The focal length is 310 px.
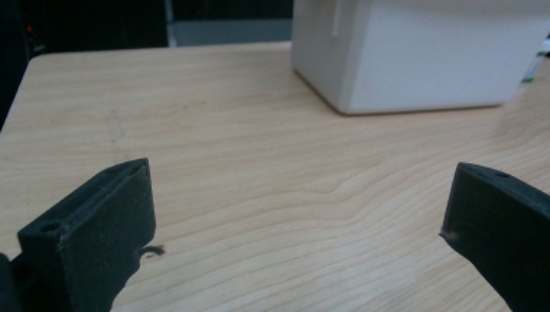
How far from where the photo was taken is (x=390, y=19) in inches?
10.12

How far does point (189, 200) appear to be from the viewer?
0.190m

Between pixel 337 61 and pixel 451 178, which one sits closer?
pixel 451 178

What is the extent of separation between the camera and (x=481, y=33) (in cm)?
28.9

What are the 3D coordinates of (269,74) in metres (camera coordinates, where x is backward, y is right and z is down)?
(-0.387, -0.007, -0.100)

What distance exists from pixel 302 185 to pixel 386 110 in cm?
14.8

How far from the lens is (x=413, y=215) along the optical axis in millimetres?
196

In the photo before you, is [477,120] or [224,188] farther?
[477,120]

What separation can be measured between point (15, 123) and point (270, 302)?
0.818 feet

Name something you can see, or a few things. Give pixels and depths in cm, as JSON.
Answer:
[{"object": "box", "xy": [426, 48], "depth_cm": 28.2}]

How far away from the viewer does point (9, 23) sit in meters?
1.016

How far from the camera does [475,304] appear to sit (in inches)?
5.79

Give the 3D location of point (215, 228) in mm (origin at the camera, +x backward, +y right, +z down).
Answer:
(-173, -33, 41)

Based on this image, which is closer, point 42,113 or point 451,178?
point 451,178

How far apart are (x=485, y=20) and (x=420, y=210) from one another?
0.650ft

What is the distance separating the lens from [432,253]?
0.560 ft

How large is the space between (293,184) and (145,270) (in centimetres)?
10.5

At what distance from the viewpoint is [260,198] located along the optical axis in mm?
197
